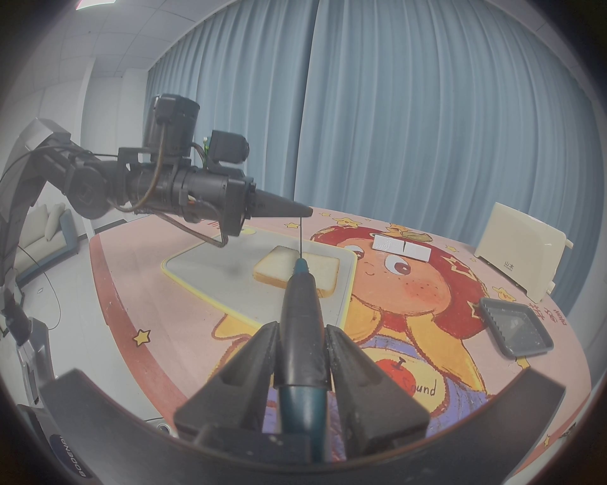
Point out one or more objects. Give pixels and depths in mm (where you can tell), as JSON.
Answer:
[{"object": "cutting board", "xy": [209, 272], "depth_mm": 194}, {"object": "bread", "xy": [277, 265], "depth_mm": 206}, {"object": "dark tray", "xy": [514, 326]}]

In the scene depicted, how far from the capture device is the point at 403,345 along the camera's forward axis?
123mm

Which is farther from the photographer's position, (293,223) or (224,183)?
(293,223)

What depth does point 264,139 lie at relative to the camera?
1046 mm

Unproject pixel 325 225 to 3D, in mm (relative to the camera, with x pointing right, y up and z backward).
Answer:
(52, 43, -405)

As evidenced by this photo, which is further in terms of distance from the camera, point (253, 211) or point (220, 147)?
point (253, 211)

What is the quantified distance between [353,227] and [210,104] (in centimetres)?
174.3

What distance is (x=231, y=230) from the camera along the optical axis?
13.8cm

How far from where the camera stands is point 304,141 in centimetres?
93.3

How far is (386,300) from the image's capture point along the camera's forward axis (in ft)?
0.589

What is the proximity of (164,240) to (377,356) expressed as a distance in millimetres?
372

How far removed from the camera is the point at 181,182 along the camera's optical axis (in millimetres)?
130

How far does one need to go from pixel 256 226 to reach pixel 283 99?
106.3cm

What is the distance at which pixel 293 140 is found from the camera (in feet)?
3.202

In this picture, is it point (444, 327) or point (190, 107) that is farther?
point (444, 327)

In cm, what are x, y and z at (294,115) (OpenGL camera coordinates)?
(-6.2, 82.3, -89.5)

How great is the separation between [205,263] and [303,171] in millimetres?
954

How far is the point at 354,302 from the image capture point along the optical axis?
0.176m
